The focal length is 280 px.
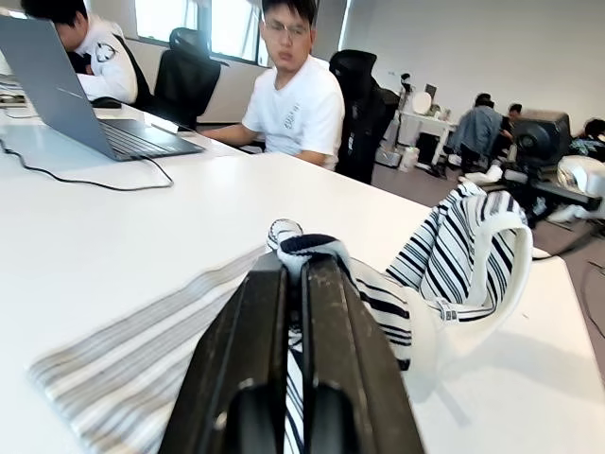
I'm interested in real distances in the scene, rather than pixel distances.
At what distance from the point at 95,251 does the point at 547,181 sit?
53.3cm

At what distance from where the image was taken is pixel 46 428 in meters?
0.198

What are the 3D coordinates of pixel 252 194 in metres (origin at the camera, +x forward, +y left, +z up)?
(0.626, 0.114, 0.107)

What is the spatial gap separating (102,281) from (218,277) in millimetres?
125

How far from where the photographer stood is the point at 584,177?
0.291 meters

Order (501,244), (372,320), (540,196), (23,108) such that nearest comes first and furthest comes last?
(372,320), (501,244), (540,196), (23,108)

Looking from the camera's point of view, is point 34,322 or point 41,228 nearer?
point 34,322

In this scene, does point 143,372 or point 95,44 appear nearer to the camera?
point 143,372

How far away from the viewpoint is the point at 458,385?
30.4cm

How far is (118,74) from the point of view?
1232 millimetres

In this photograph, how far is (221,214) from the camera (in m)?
0.520

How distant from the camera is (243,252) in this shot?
0.431 meters

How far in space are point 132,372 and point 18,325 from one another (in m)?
0.120

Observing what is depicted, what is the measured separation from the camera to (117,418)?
8.37 inches

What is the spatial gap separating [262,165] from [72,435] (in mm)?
710

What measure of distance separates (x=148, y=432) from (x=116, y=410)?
3.3cm

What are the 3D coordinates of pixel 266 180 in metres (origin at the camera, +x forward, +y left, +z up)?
(0.712, 0.096, 0.158)

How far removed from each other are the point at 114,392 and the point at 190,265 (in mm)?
175

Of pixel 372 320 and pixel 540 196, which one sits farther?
pixel 540 196

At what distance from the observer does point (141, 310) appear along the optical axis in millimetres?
298

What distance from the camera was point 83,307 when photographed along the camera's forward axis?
11.29 inches

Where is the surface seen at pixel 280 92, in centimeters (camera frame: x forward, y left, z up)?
(115.5, 9.8, 60.9)

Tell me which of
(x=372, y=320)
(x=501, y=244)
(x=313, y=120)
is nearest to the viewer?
(x=372, y=320)
